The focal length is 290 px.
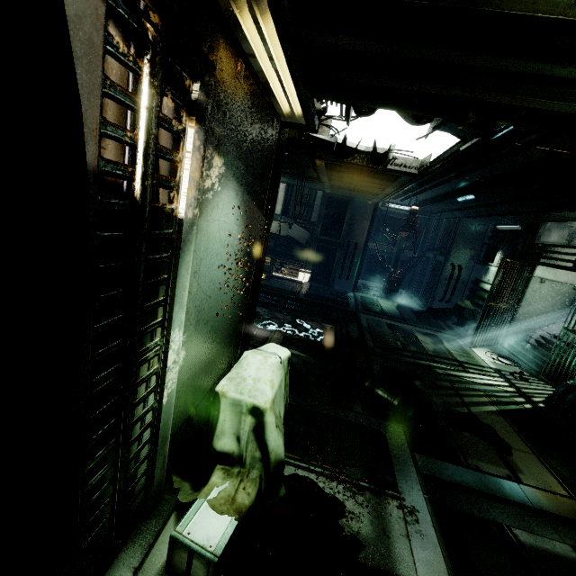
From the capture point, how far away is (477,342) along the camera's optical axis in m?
10.1

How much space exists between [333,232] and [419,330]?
5.84 metres

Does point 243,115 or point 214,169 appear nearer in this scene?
point 214,169

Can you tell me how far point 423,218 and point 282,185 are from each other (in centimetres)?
833

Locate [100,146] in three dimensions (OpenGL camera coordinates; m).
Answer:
(-0.64, 0.48, -0.98)

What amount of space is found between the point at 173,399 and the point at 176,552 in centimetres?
84

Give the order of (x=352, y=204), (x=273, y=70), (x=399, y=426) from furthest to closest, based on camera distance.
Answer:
(x=352, y=204) → (x=399, y=426) → (x=273, y=70)

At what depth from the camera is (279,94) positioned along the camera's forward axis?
7.47 ft

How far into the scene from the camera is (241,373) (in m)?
2.36

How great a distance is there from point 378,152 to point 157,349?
5693mm

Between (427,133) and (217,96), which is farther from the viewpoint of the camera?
(427,133)

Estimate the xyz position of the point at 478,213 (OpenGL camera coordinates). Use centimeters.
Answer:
(731, 285, -1105)

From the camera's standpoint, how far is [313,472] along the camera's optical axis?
105 inches

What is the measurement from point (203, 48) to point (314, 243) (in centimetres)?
1243

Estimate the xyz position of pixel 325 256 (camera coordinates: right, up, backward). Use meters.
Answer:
(1.78, 1.48, -13.75)

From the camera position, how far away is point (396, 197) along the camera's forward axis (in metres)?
14.7

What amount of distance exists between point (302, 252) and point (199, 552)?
12924 mm

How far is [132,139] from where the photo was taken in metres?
1.11

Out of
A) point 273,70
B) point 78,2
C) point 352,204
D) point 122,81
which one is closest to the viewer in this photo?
point 78,2

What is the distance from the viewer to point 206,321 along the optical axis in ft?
7.57

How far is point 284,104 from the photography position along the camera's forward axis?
2.48m

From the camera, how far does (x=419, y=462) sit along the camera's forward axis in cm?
398

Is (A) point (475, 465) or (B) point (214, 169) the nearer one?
(B) point (214, 169)
